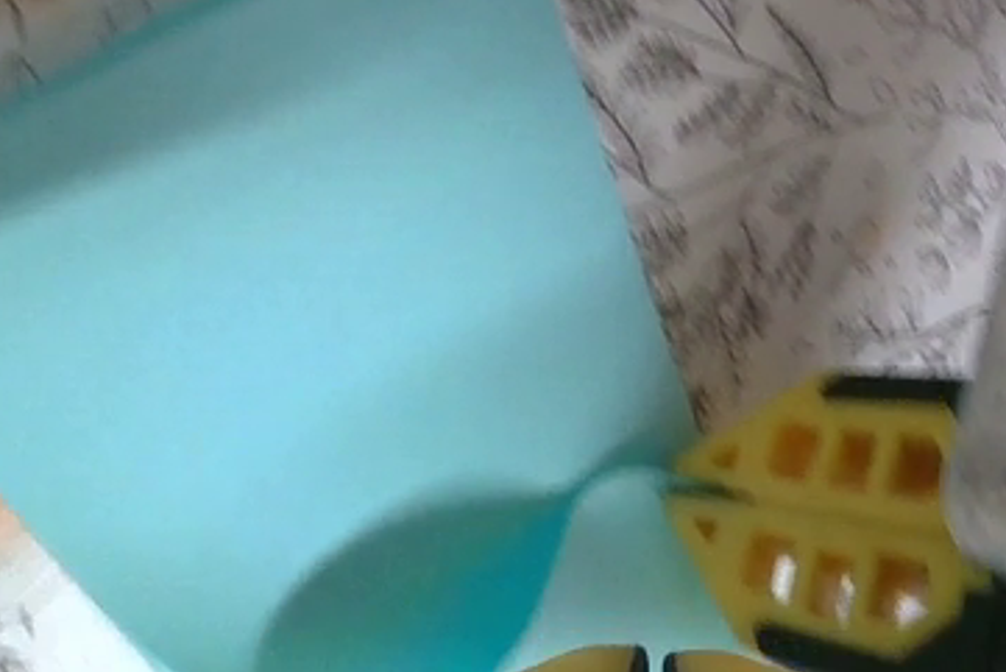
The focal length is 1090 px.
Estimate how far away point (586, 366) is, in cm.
18.7
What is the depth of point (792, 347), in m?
0.23
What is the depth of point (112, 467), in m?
0.14
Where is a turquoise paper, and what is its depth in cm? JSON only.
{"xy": [271, 299], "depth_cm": 14.7}
